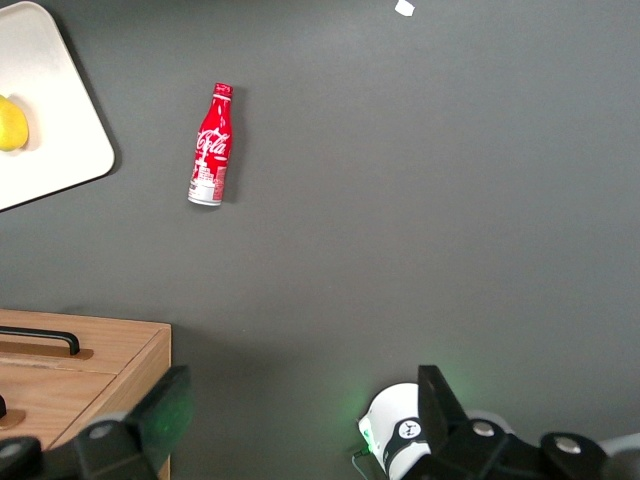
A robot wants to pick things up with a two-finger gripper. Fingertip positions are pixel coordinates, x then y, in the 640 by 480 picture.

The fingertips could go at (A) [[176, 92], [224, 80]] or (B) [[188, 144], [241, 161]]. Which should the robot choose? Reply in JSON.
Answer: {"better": "B", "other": "slips"}

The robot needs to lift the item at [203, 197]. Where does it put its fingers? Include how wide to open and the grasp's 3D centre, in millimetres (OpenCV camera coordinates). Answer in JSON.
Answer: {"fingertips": [[194, 140], [237, 150]], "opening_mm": 70, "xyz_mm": [-175, -154, 622]}

